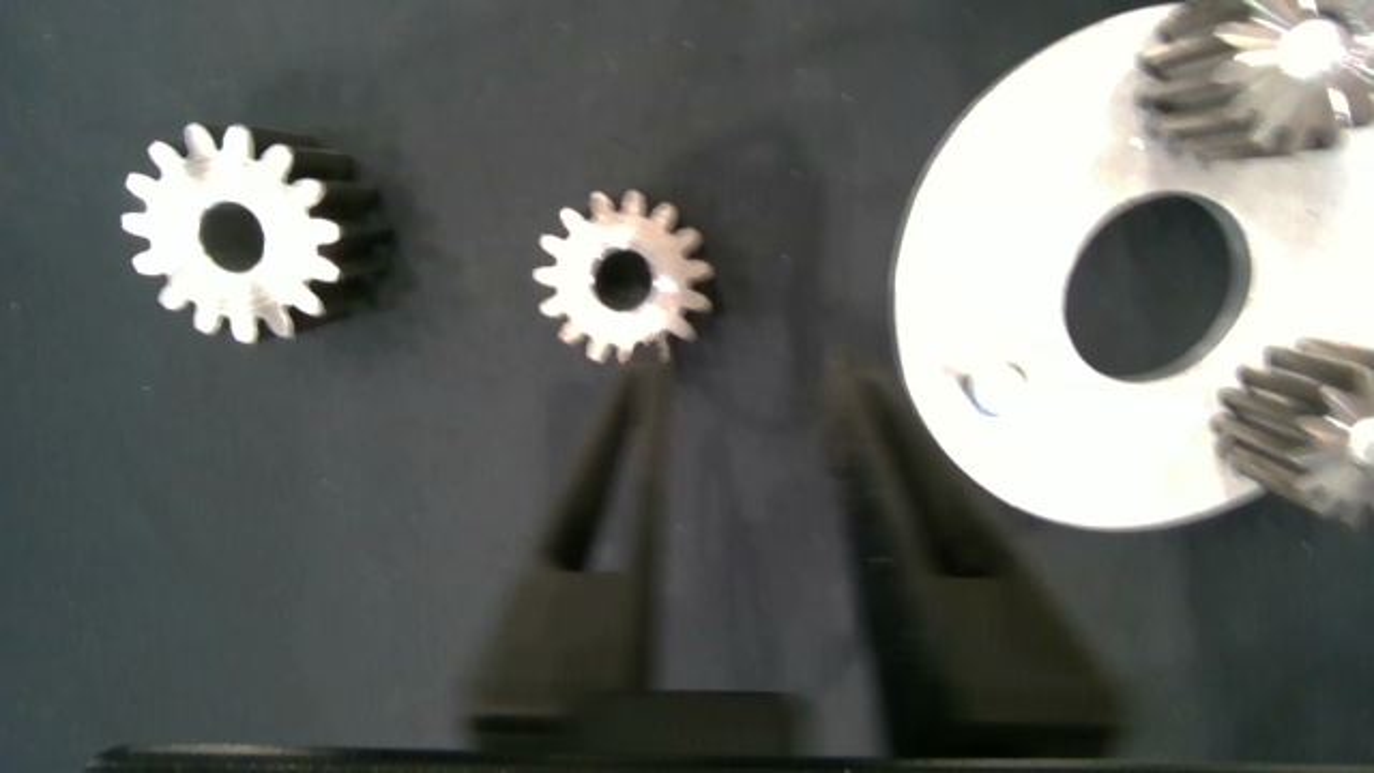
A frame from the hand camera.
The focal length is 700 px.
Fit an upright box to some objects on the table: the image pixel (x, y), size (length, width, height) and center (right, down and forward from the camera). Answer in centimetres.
1. silver metal gear: [623, 278], [4.2, 3.9, 2.4], [-1.7, -3.0, 18.2] cm

